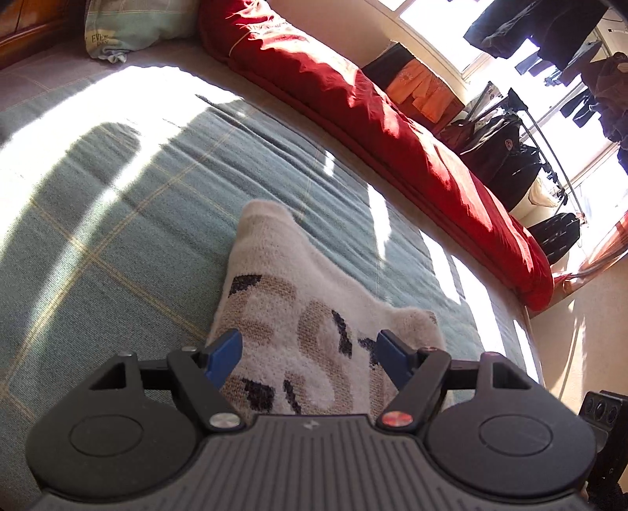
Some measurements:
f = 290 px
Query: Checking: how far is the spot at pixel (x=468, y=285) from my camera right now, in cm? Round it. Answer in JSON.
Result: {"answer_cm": 72}
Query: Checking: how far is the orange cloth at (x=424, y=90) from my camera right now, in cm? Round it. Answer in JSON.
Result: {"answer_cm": 142}
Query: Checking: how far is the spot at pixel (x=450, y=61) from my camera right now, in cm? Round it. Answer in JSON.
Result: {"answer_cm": 174}
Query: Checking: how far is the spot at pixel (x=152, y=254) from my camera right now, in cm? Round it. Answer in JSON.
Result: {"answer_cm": 25}
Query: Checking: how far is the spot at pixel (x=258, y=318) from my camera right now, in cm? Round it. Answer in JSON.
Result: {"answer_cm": 20}
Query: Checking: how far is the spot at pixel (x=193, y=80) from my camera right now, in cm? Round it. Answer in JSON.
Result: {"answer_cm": 48}
